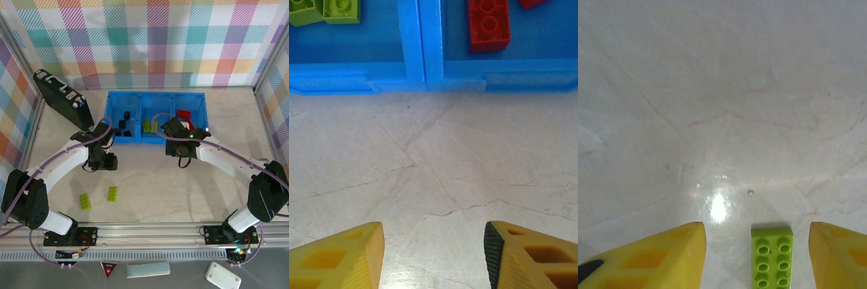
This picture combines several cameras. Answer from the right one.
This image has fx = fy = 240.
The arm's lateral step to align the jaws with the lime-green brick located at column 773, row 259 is 0.5 inches to the right.
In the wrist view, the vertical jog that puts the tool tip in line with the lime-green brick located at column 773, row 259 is 3.3 inches down.
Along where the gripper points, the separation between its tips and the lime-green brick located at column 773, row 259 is 2.1 inches.
